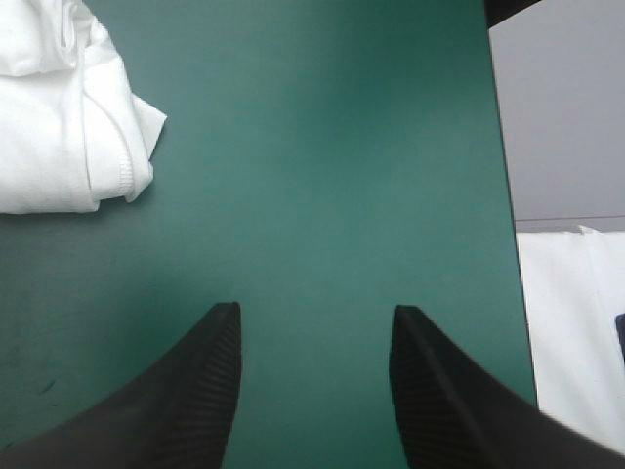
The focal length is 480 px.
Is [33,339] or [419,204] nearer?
[33,339]

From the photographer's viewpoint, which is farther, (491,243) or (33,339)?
(491,243)

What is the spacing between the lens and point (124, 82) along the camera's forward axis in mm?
270

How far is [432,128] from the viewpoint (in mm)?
360

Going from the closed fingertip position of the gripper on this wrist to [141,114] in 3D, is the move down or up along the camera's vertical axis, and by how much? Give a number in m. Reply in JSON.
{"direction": "up", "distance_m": 0.089}

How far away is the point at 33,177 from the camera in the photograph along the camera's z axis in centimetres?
24.5

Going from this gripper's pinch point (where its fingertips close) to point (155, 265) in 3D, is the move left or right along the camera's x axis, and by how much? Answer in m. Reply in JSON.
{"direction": "left", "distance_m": 0.092}

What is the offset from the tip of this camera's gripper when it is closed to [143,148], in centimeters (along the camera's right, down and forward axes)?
(-9.4, -6.7, 14.5)

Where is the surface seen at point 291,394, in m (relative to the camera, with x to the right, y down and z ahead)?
(-0.012, 0.111, 0.296)

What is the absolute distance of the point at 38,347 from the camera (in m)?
0.258

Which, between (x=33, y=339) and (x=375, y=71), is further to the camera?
(x=375, y=71)

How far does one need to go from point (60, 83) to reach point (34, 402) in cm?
16.7

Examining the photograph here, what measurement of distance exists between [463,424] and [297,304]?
238mm

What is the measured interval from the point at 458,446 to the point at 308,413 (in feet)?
0.792

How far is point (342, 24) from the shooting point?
13.79 inches

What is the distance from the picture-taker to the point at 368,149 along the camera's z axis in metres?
0.340

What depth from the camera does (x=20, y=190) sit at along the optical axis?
244 millimetres

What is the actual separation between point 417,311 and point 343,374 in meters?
0.209

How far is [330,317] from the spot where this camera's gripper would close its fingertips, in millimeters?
193

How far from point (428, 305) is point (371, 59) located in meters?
0.181

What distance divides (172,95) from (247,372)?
17.6 centimetres

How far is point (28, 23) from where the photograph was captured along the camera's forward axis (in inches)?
10.37

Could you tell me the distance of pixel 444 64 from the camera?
1.224 feet

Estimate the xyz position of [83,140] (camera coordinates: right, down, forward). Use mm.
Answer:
(-116, -37, 248)

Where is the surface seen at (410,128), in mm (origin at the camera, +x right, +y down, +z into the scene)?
(73, -61, 354)
